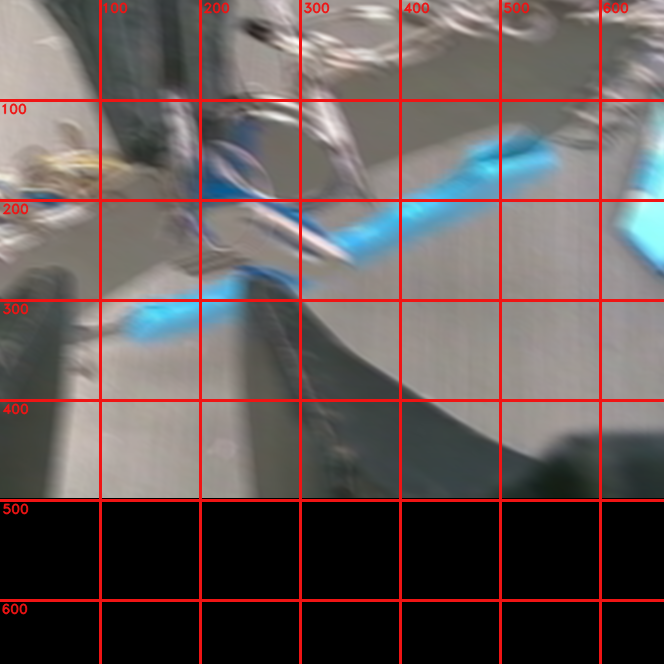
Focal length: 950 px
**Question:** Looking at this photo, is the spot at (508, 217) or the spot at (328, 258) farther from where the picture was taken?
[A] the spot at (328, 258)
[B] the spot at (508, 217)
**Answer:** B

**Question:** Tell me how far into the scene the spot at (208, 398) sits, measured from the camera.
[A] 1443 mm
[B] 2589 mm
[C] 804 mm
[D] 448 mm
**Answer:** D

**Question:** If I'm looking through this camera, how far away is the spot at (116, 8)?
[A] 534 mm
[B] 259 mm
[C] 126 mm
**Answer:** C

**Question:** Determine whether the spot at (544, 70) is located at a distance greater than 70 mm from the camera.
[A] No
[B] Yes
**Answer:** B

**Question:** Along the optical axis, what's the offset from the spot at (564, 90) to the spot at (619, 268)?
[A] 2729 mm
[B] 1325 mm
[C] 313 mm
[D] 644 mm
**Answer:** C

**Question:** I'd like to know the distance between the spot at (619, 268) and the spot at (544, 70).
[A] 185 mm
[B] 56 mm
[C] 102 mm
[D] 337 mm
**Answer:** D

